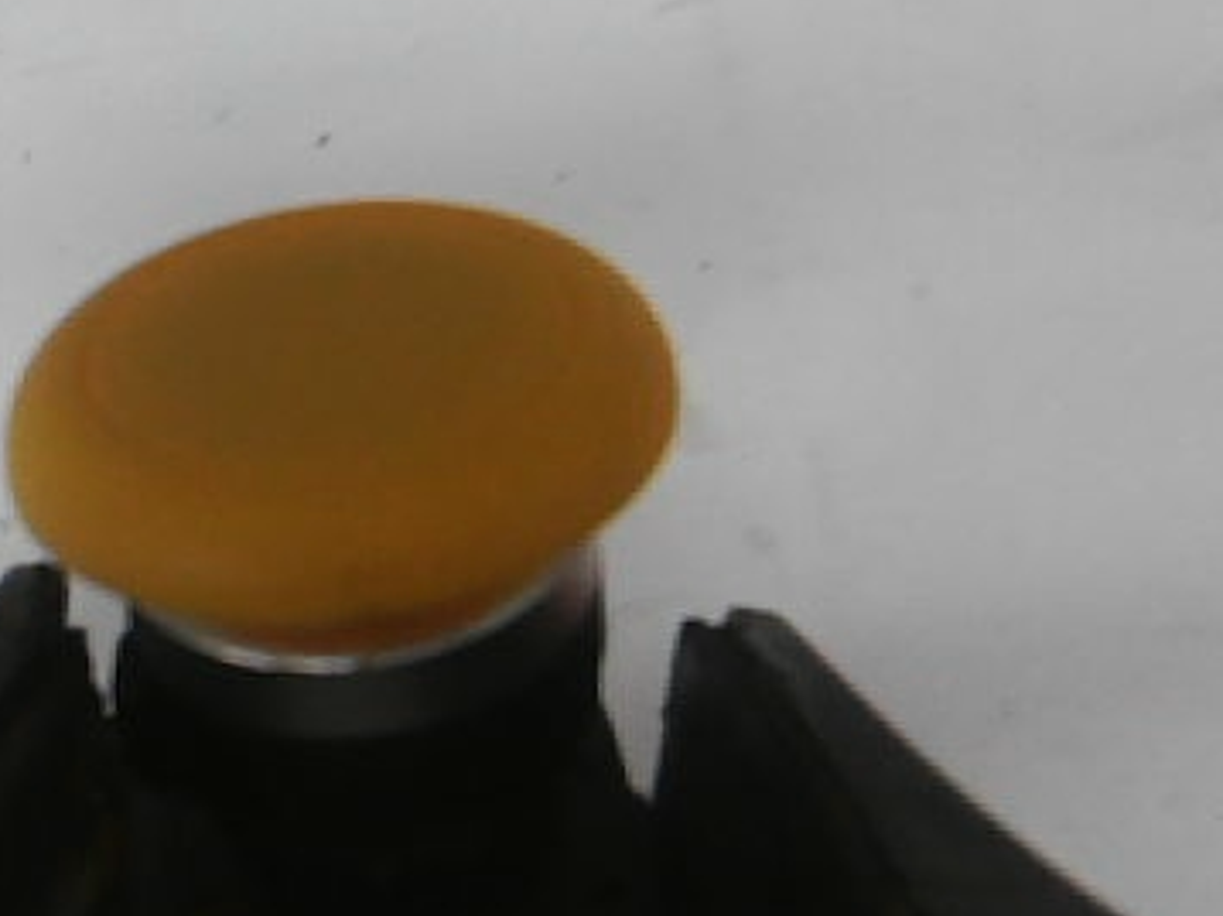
[INFO] the button at x=326, y=428 grip opening (m): 0.042
